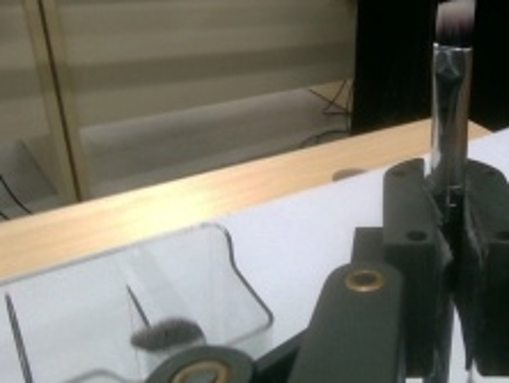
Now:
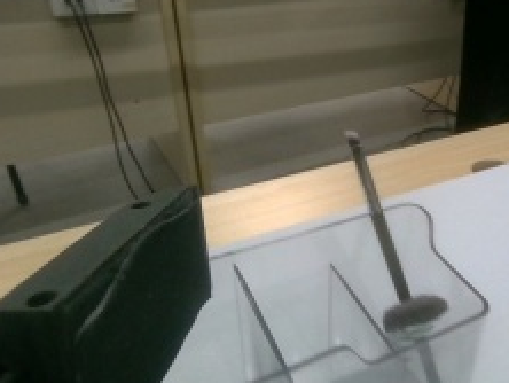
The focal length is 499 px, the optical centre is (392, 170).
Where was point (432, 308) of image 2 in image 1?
[183, 330]
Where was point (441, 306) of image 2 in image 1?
[193, 328]
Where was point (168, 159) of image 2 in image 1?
[40, 164]
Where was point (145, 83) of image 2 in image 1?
[6, 82]
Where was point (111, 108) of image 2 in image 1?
out of view
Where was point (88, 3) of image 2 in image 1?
out of view
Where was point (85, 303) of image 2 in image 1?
on the gripper
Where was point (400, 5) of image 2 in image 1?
[295, 7]
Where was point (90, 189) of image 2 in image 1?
out of view
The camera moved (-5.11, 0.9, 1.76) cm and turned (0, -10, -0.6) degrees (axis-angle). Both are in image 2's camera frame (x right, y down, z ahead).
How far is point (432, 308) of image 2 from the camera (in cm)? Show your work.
Same point in image 1: (183, 330)
Lens distortion: small
With the camera's turn undone = (183, 330) rotated by (0, 10, 0.6) degrees = (278, 320)
Shift in x = 278 - 432 = -154 px
Pixels from centre = 278 - 392 = -114 px
Depth = (focal length * move right - pixels from centre * move ahead) / shift = (499 * (-5.11) - (-114) * 1.76) / (-154) = (-2549.89 - (-200.64)) / (-154) = -2349.25 / (-154) = 15.3 cm
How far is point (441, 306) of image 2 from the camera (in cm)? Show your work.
Same point in image 1: (193, 328)
Lens distortion: small
With the camera's turn undone = (193, 328) rotated by (0, 10, 0.6) degrees = (287, 318)
Shift in x = 287 - 441 = -154 px
Pixels from centre = 287 - 392 = -105 px
Depth = (focal length * move right - pixels from centre * move ahead) / shift = (499 * (-5.11) - (-105) * 1.76) / (-154) = (-2549.89 - (-184.8)) / (-154) = -2365.09 / (-154) = 15.4 cm
